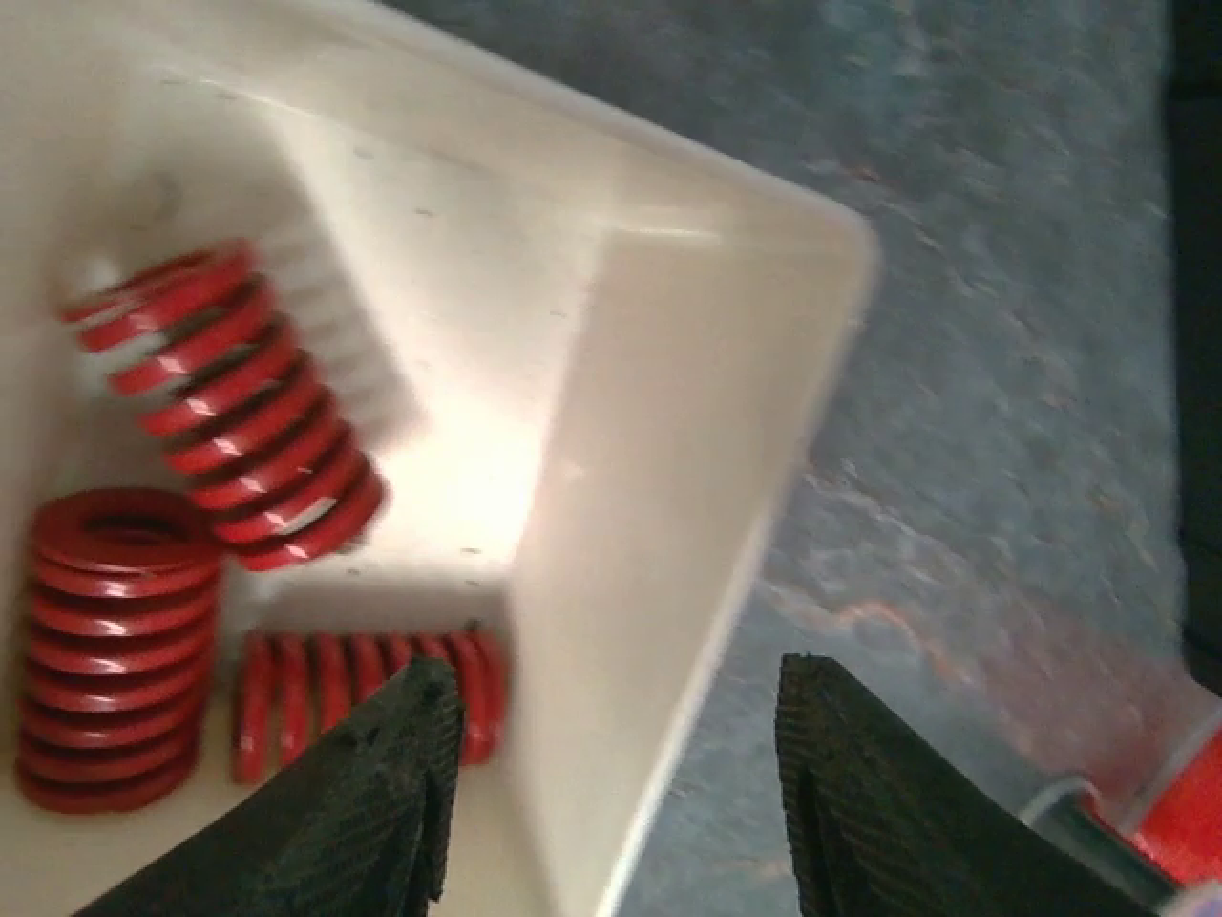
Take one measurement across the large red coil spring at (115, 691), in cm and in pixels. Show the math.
True span ~ 5.7 cm
Edges: (108, 811), (129, 489)
Span in pixels = sqrt((129 - 108)**2 + (811 - 489)**2) = 323 px
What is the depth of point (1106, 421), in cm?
25.2
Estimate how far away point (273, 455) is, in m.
0.119
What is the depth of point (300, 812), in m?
0.065
